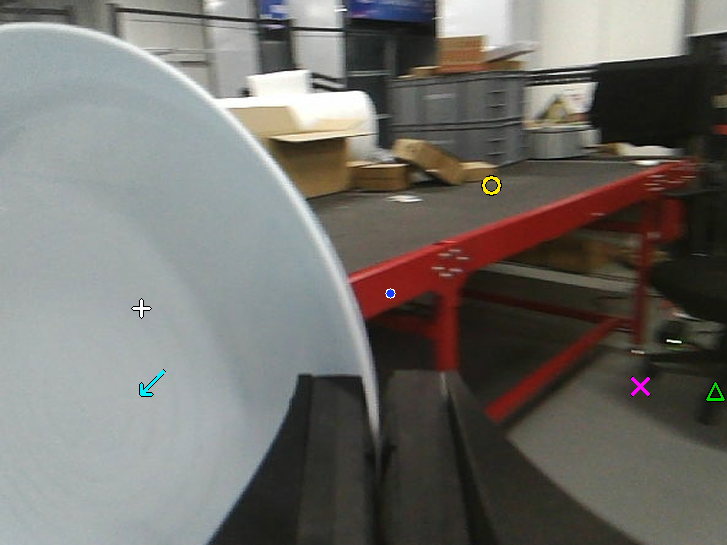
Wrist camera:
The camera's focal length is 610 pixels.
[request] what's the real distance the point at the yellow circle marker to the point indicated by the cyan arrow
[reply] Around 84.3 inches.
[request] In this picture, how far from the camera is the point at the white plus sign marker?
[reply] Around 6.5 inches.
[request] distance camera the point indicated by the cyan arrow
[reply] Around 6.6 inches.
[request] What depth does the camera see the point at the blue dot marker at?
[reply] Around 52.1 inches.
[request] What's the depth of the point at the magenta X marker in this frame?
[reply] Around 88.0 inches.
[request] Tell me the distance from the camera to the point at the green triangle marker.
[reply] Around 78.6 inches.
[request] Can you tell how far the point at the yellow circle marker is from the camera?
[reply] Around 87.1 inches.
